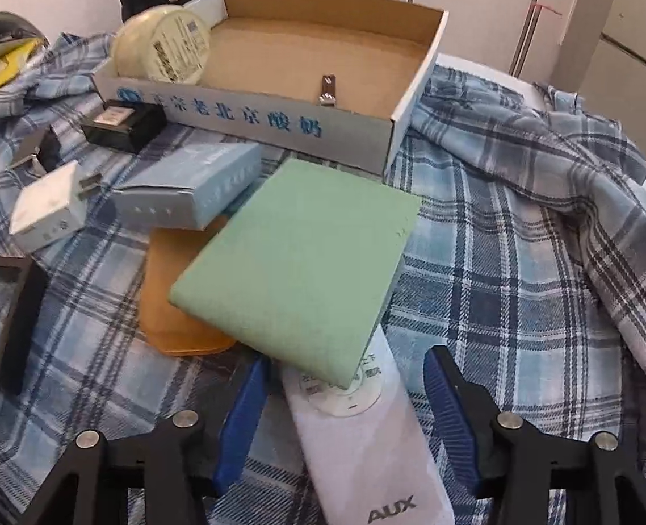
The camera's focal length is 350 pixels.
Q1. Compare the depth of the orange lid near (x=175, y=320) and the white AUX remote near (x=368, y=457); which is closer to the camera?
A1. white AUX remote

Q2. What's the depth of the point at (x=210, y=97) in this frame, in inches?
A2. 7.0

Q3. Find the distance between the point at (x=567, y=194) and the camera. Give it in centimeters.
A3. 15.3

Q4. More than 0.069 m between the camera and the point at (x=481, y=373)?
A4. yep

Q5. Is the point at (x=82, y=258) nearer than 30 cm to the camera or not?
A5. yep

